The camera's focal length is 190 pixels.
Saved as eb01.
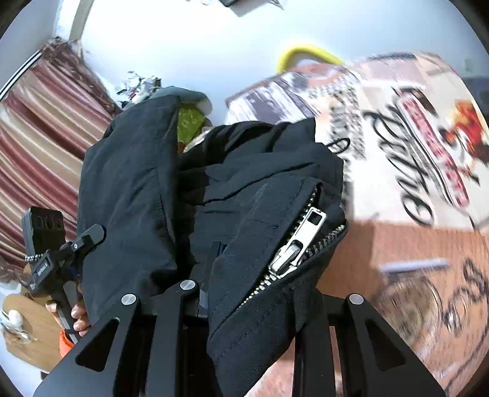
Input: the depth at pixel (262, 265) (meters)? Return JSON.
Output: {"result_m": 0.067}
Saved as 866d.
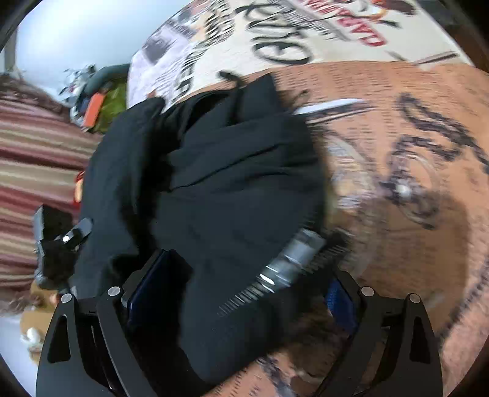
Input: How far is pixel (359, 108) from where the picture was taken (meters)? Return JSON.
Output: {"result_m": 0.104}
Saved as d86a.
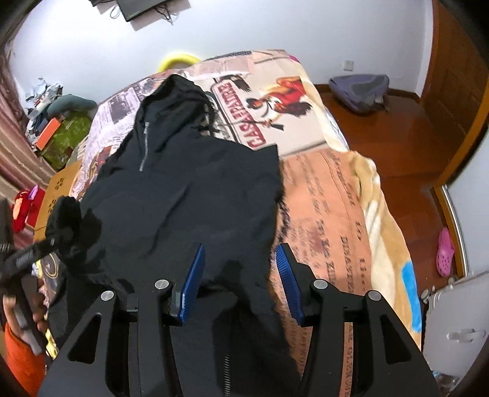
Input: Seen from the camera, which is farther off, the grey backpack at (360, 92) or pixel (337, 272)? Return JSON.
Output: {"result": "grey backpack at (360, 92)"}
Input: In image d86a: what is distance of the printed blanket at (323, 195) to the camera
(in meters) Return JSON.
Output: {"result_m": 0.209}
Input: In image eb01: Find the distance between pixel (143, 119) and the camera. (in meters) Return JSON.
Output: {"result_m": 0.159}
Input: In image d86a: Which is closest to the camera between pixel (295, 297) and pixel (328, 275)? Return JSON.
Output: {"result": "pixel (295, 297)"}
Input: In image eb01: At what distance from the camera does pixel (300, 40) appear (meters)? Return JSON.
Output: {"result_m": 0.828}
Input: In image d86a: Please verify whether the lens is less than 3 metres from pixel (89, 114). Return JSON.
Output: {"result": true}
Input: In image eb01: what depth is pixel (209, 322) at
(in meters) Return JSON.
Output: {"result_m": 0.060}
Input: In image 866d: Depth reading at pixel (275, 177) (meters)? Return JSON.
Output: {"result_m": 0.117}
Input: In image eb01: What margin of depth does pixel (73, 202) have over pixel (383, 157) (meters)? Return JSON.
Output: {"result_m": 0.885}
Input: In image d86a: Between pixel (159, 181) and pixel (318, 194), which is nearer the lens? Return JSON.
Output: {"result": "pixel (318, 194)"}
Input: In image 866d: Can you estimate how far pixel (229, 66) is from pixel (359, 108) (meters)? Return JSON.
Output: {"result_m": 0.131}
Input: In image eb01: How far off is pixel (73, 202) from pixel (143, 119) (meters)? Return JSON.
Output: {"result_m": 1.656}
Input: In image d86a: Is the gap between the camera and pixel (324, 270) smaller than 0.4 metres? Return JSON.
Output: {"result": true}
